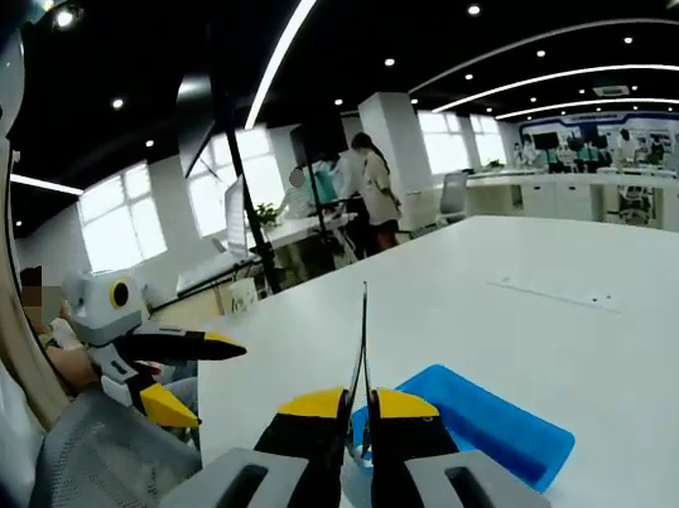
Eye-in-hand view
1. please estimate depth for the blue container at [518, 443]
It's about 14.4 centimeters away.
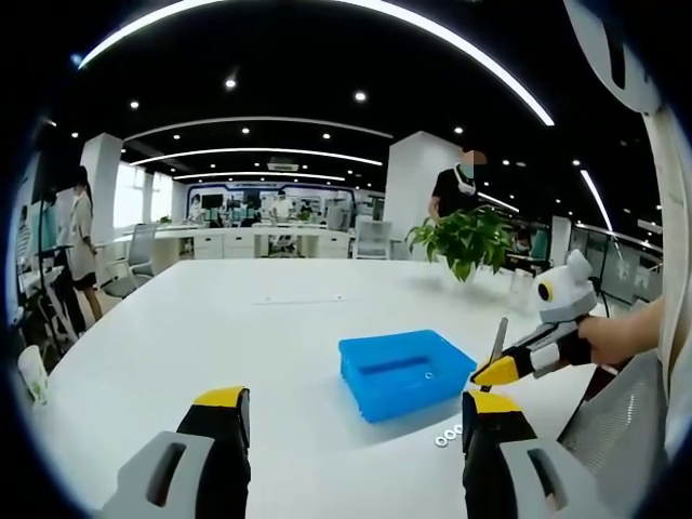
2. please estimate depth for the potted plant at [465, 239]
It's about 67.2 centimeters away.
